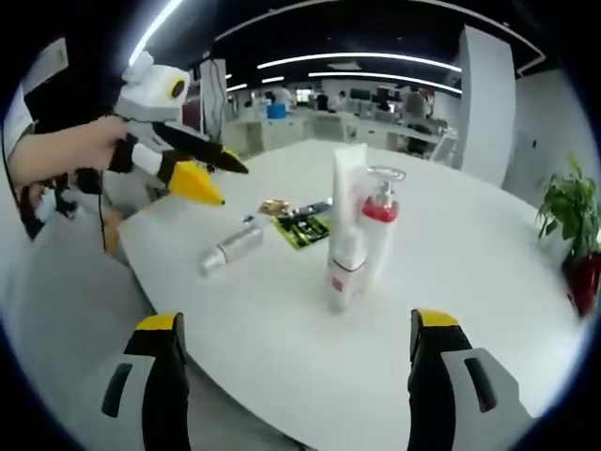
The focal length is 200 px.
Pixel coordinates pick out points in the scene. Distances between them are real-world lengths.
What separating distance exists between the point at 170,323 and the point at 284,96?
16.255ft

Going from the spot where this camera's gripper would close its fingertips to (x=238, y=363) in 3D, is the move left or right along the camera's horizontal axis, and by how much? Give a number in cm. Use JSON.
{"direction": "left", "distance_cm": 7.8}

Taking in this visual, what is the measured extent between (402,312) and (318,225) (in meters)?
0.233

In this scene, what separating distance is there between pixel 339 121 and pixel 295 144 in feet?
3.431

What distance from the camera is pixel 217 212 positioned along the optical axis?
1.522 feet

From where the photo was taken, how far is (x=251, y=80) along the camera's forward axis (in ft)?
13.202

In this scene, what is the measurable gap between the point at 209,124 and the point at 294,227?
56.5 centimetres

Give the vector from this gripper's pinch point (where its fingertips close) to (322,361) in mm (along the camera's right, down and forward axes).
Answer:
(18, 94, 57)

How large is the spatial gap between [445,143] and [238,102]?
15.728 ft

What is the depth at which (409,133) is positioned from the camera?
201.9 cm

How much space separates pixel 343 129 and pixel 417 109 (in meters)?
2.549

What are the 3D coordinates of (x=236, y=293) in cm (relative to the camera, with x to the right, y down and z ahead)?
(-8.8, 9.6, 26.9)

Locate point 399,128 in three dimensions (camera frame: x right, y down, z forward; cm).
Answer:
(154.5, -148.6, 243.8)

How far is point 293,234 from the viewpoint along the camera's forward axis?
1.242ft

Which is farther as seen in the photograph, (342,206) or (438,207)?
(438,207)

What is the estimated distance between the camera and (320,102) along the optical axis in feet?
14.255

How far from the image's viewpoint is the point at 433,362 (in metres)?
0.051

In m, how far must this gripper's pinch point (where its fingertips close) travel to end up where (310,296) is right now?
0.141

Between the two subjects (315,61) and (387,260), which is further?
(315,61)

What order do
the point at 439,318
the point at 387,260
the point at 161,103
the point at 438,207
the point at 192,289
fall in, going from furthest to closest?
the point at 438,207 → the point at 387,260 → the point at 192,289 → the point at 161,103 → the point at 439,318

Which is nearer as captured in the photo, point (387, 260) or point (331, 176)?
point (387, 260)

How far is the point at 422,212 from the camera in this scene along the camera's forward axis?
1.418 ft

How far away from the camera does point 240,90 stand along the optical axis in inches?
162.24

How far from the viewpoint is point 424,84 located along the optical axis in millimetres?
2921

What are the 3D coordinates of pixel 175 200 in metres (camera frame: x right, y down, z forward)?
(-0.388, -0.085, 0.549)

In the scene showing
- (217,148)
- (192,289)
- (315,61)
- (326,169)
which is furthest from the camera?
(315,61)

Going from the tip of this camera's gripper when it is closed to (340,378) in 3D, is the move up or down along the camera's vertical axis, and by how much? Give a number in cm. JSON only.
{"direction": "down", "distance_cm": 10.7}
